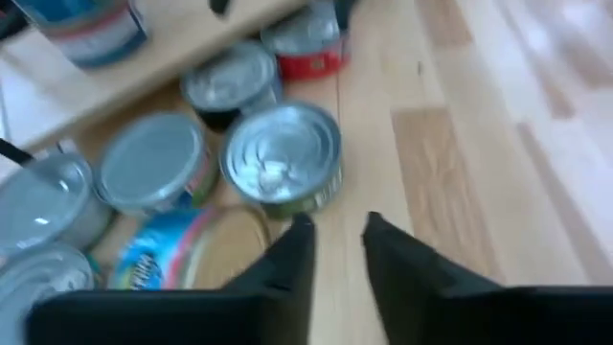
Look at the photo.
In the actual world, pixel (x=244, y=97) is how far from pixel (x=462, y=230)? Use centimetres.
19.0 cm
Along the viewing direction, how far away is pixel (x=458, y=74)? Use centimetres.
27.3 cm
Does pixel (x=462, y=230) appear closer to the camera than pixel (x=244, y=97) in this picture?
Yes
Depth ordering question: pixel (x=167, y=141) in front of pixel (x=306, y=234) relative to the camera?
No
From the camera, how far is pixel (x=564, y=247)? Use centimetres.
18.3 cm
Depth reading at pixel (x=442, y=234)? Use centimetres.
19.9 cm
